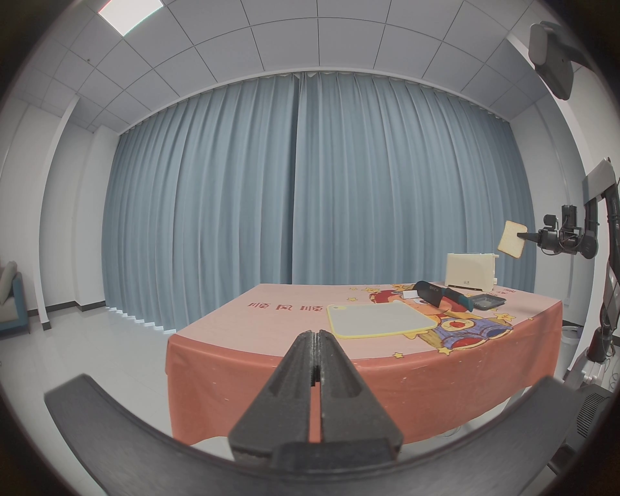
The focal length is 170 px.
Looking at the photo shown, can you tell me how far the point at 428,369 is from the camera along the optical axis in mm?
201

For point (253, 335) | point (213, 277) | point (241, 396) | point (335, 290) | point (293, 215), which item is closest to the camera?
point (241, 396)

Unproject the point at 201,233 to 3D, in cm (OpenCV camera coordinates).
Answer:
(-98.2, -12.3, 134.8)

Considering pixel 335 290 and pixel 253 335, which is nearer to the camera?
pixel 253 335

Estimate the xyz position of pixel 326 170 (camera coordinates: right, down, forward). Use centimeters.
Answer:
(13.4, -63.1, 128.9)

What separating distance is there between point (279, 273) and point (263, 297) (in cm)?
67.3

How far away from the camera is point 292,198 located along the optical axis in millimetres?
1302

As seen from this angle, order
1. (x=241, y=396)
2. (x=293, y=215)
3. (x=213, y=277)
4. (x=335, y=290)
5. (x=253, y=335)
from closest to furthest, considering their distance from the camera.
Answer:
(x=241, y=396) < (x=253, y=335) < (x=335, y=290) < (x=293, y=215) < (x=213, y=277)

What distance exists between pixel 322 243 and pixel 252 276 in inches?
24.68

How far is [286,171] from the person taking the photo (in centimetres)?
128.4

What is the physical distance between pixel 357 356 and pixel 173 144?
2.431 meters

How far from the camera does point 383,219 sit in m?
1.265

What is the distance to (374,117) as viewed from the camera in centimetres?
128.5

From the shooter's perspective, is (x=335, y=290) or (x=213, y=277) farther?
(x=213, y=277)

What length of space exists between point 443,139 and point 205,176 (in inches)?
92.98

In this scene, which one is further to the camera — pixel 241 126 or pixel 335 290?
pixel 241 126

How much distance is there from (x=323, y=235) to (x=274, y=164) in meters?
0.727

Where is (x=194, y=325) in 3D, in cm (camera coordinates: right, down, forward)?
(-26.6, 18.1, 31.7)

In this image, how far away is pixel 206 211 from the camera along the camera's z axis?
1363mm

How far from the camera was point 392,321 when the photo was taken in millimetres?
365

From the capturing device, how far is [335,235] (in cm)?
130.9

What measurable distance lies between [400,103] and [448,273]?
1.734 m

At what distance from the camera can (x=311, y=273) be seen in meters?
1.295
